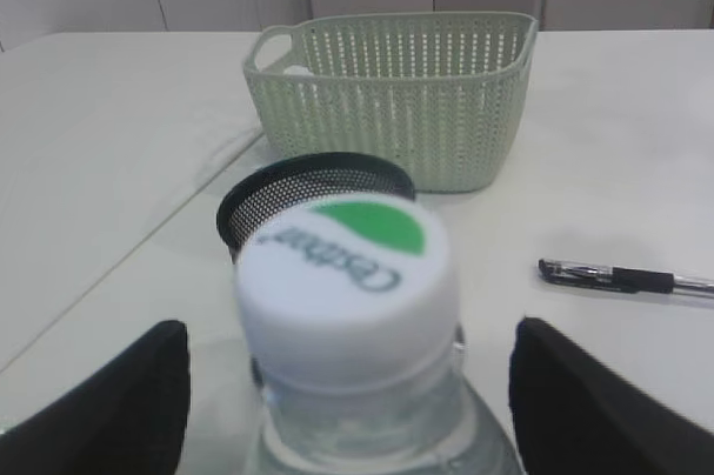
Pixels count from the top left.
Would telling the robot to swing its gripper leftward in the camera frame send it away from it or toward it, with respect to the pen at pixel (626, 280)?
away from it
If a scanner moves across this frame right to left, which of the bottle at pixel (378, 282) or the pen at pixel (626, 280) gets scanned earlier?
the pen
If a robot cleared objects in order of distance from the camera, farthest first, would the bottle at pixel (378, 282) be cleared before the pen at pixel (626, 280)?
no
